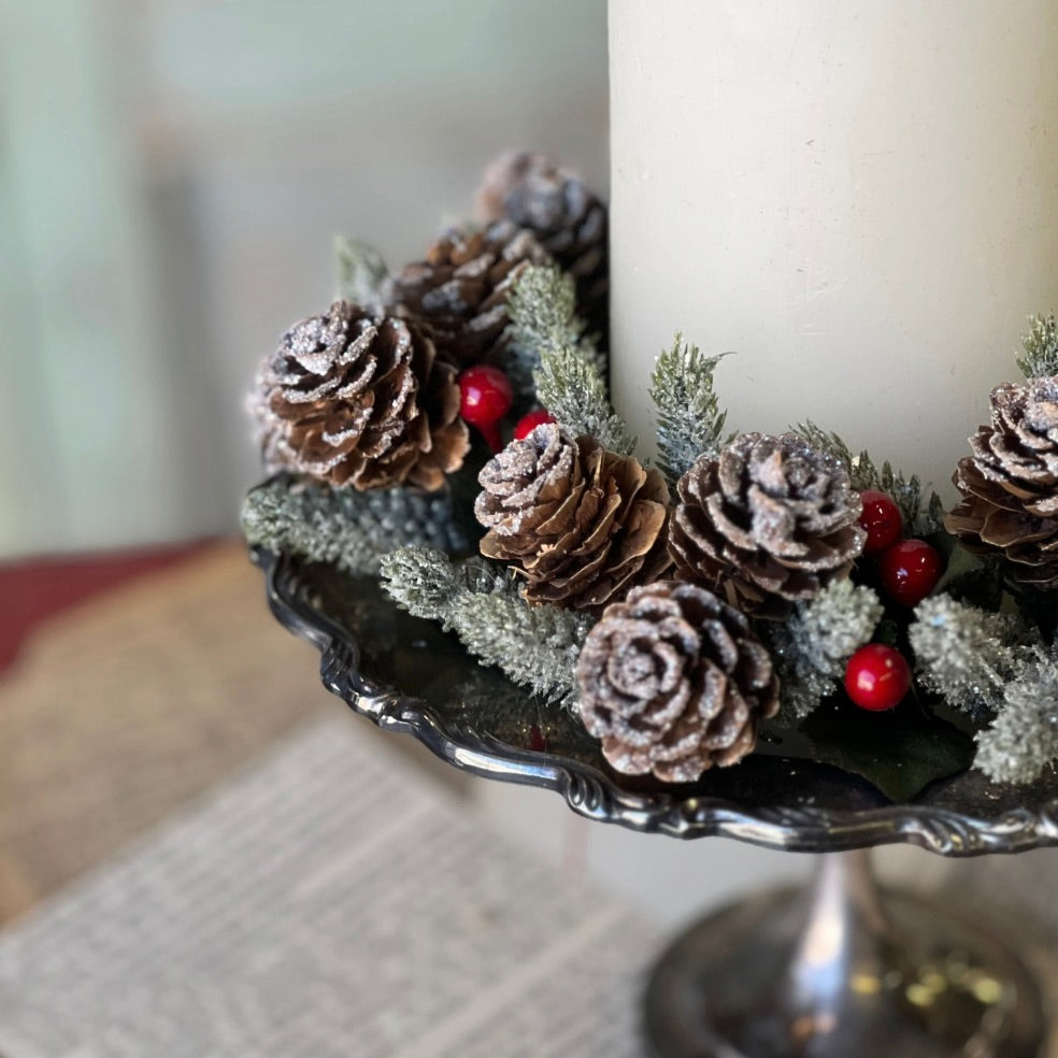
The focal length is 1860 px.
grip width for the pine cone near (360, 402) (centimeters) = 3.3
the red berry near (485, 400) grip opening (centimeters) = 0.8
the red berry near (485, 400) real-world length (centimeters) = 1.4
